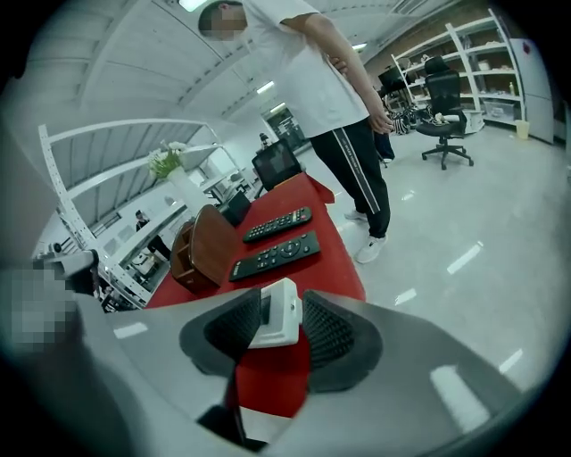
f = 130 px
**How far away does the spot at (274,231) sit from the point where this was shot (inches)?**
~9.9 in

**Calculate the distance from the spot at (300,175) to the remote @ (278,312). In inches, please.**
~19.6 in

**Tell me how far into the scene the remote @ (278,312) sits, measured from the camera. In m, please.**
~0.100 m

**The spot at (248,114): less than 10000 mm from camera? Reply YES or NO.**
YES

